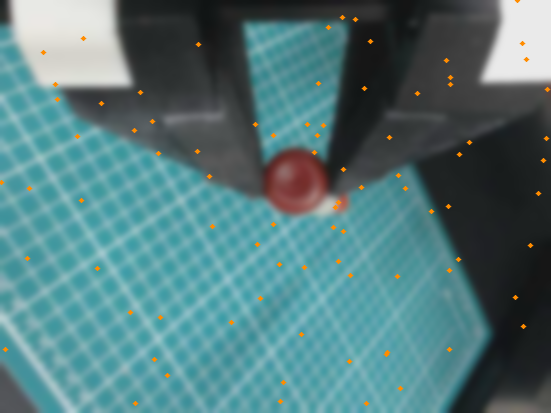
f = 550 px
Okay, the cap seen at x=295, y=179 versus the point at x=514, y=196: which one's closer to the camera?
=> the cap seen at x=295, y=179
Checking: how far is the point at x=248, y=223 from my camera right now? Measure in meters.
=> around 0.307 m
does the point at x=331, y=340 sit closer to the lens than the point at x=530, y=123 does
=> yes
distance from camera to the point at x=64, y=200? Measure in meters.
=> around 0.243 m
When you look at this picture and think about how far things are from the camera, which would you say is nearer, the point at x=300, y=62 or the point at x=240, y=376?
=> the point at x=240, y=376
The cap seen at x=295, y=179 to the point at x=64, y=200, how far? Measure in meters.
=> around 0.135 m
